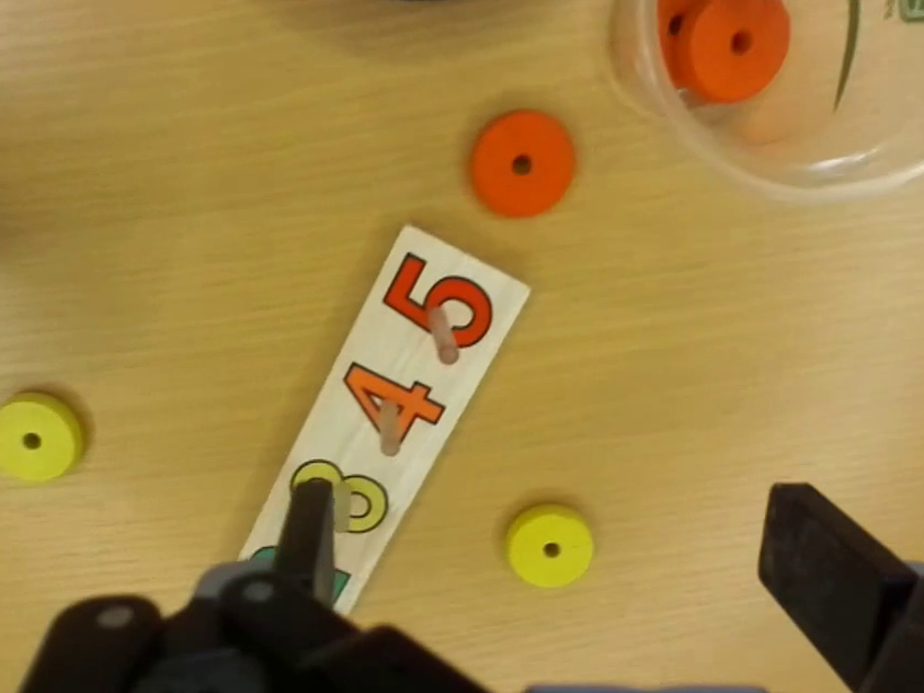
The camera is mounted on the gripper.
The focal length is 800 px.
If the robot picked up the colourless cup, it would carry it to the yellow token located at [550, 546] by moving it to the left in the frame.
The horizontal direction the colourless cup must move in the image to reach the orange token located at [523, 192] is left.
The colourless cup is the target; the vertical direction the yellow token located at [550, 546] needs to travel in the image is up.
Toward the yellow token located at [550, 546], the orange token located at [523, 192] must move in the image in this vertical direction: down.
